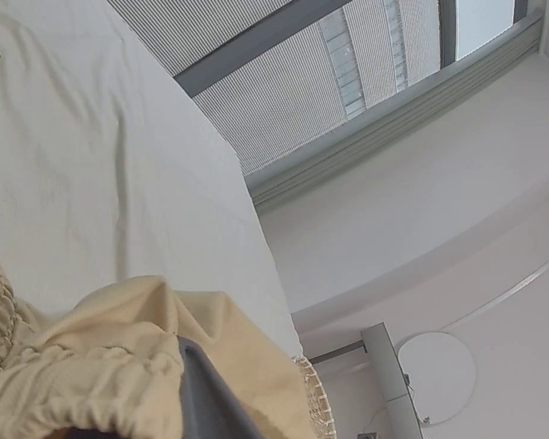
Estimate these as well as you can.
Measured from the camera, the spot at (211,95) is 153.0 centimeters away.
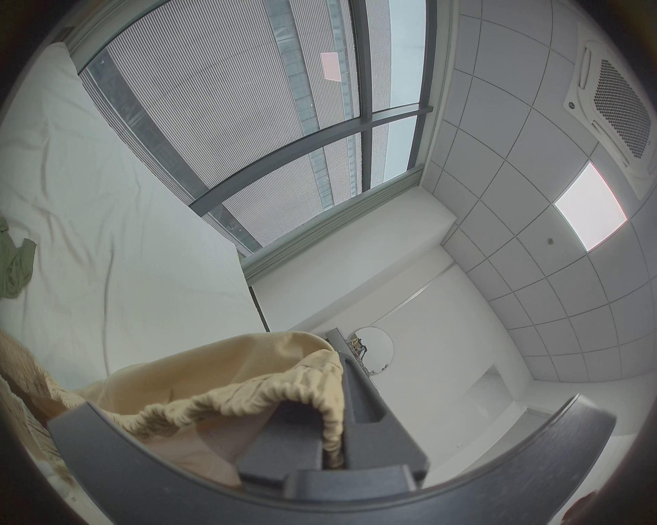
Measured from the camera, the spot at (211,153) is 102.8 centimeters away.
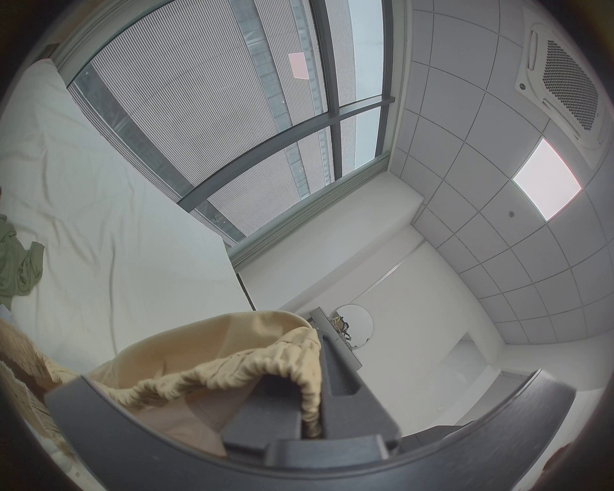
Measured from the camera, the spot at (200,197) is 125.4 centimeters away.
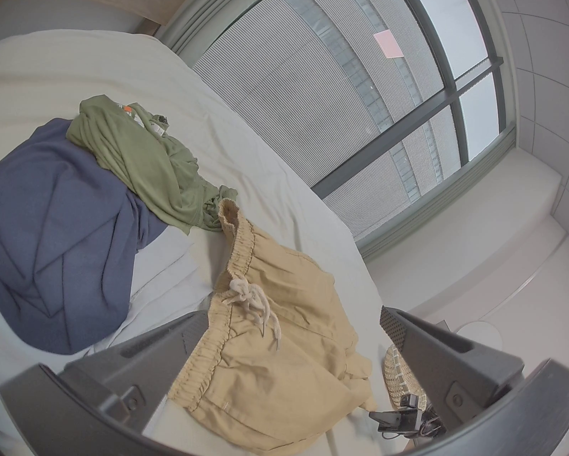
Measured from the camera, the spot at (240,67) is 98.0 centimeters away.
